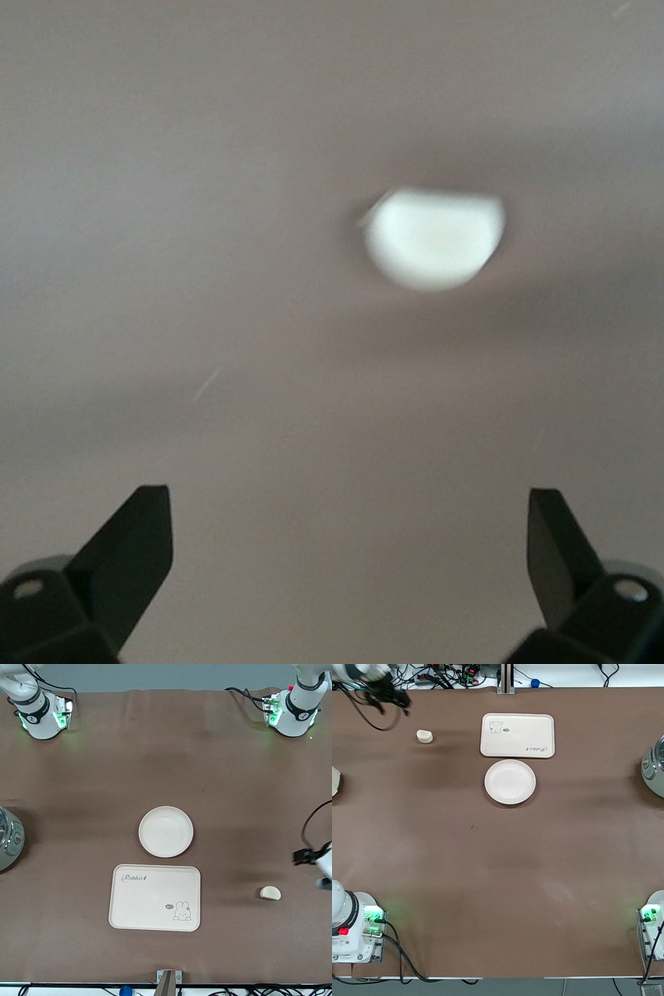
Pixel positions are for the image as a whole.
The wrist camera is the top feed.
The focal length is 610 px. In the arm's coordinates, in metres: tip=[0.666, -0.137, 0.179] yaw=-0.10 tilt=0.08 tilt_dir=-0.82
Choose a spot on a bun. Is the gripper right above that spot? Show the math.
Bun: at (431, 235)
Spot straight below the gripper: (350, 358)
Error right in the image ≈ 0.044 m
Error up in the image ≈ 0.071 m
Image right, in the arm's axes = (cos(yaw), sin(yaw)) = (cos(-0.10), sin(-0.10)) = (0.995, -0.100)
Image up, in the arm's axes = (-sin(yaw), cos(yaw)) = (0.100, 0.995)
Move = error right · image right + error up · image up = 0.044 · (0.995, -0.100) + 0.071 · (0.100, 0.995) = (0.051, 0.066) m
Target = tip + move = (0.666, -0.137) + (0.051, 0.066) = (0.717, -0.071) m
Length of the move = √(0.051² + 0.066²) = 0.083 m
Lined up (within 0.02 m)? 0.083 ≥ 0.02, so no
